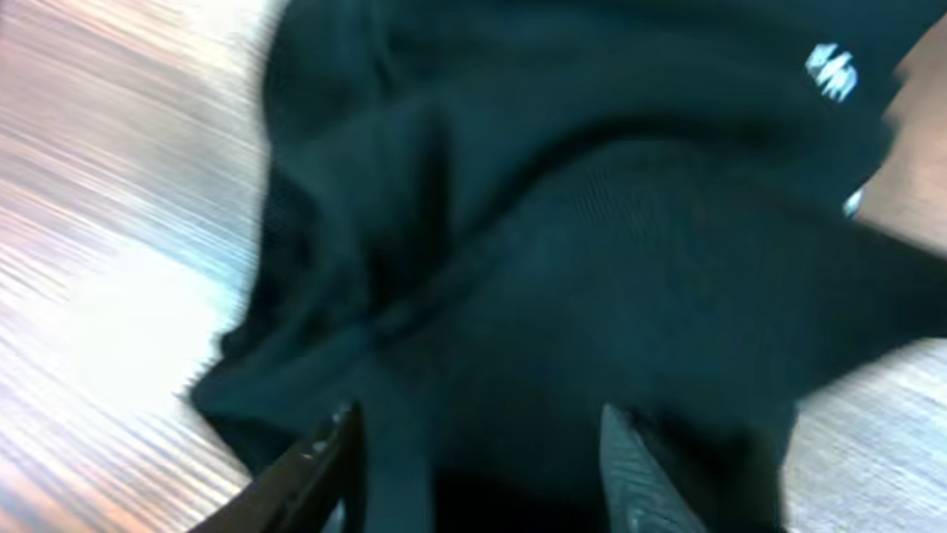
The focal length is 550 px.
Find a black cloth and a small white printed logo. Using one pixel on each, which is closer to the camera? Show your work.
Black cloth: pixel (572, 161), depth ≈ 16.0 cm
Small white printed logo: pixel (831, 70), depth ≈ 13.9 cm
Depths: 13.9 < 16.0
Closer to the camera: small white printed logo
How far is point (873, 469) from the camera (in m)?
0.190
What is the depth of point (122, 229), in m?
0.255
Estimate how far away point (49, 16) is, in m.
0.253
